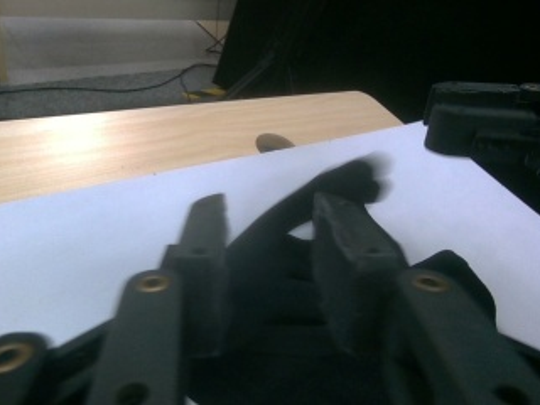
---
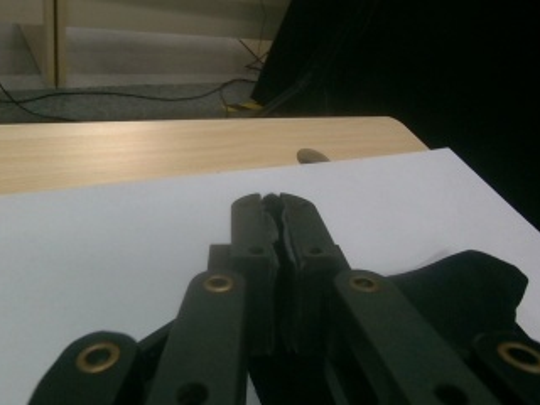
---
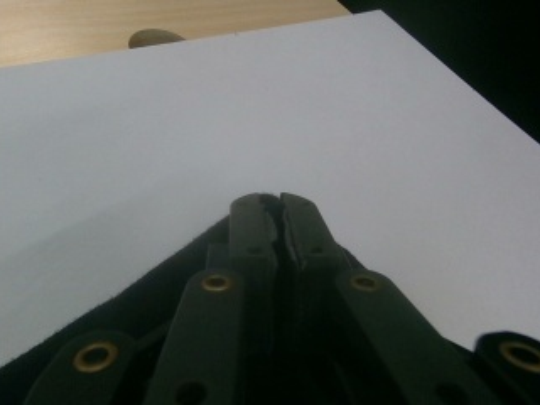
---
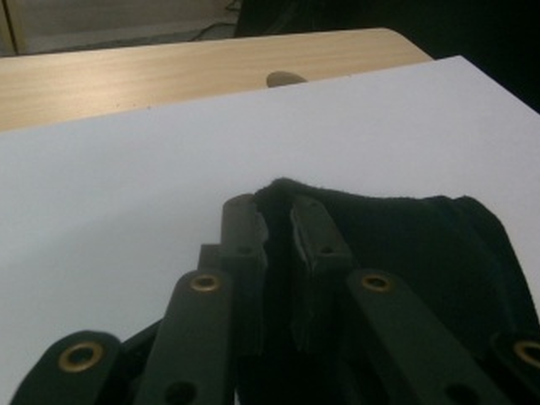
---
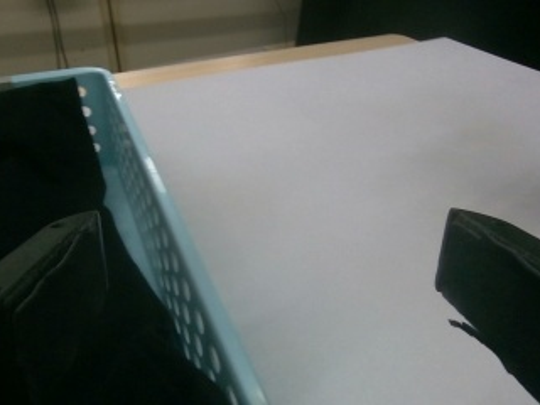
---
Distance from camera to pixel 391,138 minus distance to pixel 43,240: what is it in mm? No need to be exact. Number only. 318
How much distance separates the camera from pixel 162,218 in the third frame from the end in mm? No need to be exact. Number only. 165
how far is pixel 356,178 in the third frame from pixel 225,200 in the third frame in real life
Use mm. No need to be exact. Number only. 90
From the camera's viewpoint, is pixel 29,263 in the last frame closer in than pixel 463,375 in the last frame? yes
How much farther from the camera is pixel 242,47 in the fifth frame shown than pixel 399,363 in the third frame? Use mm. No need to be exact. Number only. 1716
